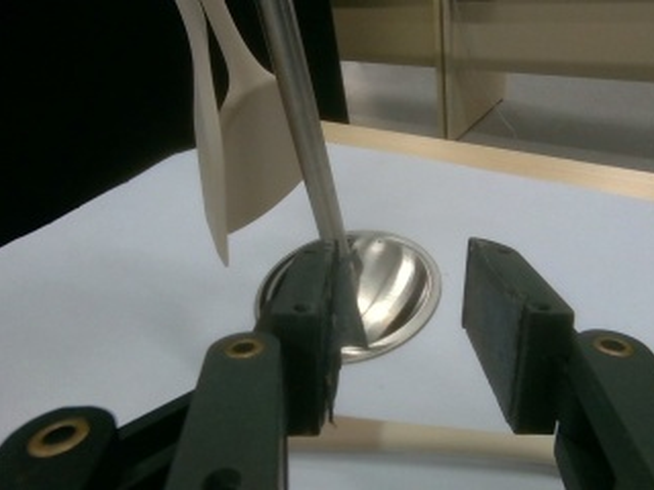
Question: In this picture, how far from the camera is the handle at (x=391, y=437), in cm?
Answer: 24

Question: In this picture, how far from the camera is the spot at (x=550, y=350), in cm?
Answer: 7

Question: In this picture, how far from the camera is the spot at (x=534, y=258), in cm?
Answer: 35

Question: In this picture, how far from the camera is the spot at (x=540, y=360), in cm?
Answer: 7

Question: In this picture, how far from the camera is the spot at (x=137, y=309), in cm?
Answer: 39

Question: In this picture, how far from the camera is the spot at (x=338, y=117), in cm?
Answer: 152

